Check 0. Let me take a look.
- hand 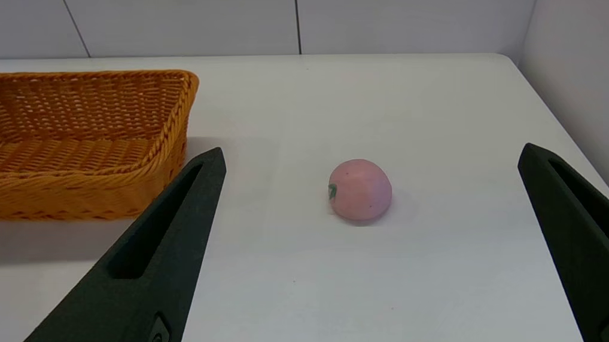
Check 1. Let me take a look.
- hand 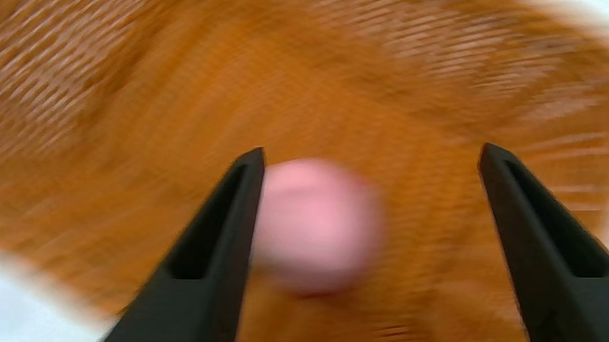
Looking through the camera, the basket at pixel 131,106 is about twenty-six centimetres away.
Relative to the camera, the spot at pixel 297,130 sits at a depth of twenty-five centimetres.
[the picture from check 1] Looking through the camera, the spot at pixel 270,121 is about twenty-five centimetres away.
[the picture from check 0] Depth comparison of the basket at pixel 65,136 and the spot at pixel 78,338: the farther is the basket at pixel 65,136.
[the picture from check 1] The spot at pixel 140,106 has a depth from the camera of twenty-six centimetres.
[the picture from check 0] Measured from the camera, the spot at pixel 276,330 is twenty-nine centimetres away.
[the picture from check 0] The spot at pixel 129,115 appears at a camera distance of forty-nine centimetres.
